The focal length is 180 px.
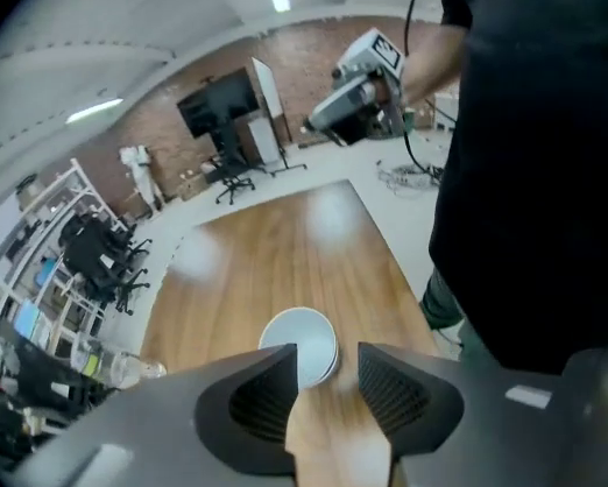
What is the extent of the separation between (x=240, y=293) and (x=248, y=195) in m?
2.362

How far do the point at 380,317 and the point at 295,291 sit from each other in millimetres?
142

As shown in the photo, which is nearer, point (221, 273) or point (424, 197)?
point (221, 273)

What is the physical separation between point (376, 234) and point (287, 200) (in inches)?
11.49

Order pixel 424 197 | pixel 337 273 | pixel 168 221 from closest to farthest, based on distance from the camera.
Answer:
pixel 337 273 → pixel 424 197 → pixel 168 221

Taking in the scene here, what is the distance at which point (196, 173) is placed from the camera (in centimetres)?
357.0

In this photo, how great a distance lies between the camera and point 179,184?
11.963 ft

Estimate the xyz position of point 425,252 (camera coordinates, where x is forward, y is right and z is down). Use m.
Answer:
(1.041, 0.842, 0.054)

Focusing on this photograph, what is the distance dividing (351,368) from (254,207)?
0.493 m

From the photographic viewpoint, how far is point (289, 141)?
3.209 m

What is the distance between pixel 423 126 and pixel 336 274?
4192mm

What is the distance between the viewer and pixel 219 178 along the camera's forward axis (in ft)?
7.688

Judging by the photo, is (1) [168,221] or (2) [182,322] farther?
(1) [168,221]

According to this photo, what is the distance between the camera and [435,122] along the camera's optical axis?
264.9cm

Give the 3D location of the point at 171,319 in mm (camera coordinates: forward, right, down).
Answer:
(318, -287, 157)

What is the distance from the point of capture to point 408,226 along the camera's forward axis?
4.087ft

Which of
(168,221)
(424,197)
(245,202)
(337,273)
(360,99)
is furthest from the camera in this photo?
(168,221)

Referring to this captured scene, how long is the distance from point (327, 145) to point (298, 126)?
66.2 centimetres

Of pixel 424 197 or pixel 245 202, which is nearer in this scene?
pixel 424 197

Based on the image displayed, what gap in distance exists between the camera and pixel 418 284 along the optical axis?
91.2cm

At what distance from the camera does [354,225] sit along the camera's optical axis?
365 mm

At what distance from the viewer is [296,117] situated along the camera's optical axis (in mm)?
2920

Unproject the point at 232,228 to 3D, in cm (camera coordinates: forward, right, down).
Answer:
(49.0, -20.4, -4.2)
